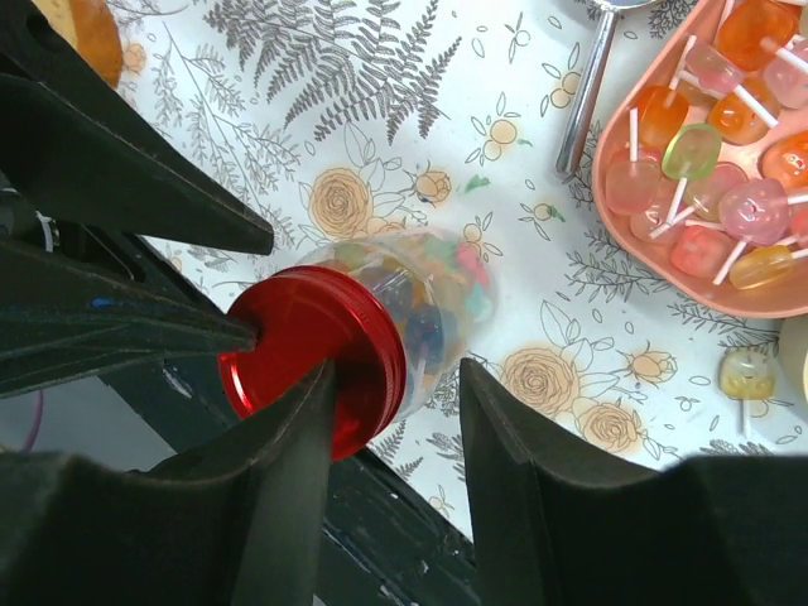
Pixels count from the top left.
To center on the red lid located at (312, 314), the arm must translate left.
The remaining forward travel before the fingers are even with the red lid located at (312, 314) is 1.2 centimetres.
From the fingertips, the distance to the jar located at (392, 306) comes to 2.2 centimetres.
